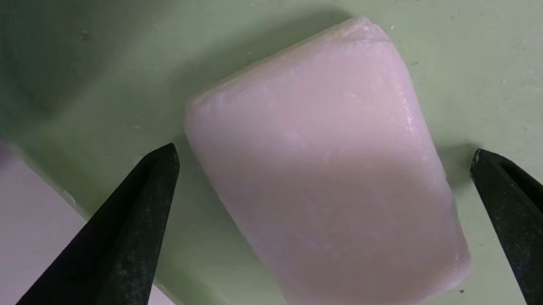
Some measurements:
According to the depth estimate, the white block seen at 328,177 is 10.2cm from the camera.
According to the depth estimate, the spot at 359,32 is 9.1cm from the camera.
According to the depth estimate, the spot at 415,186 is 10.0cm from the camera.
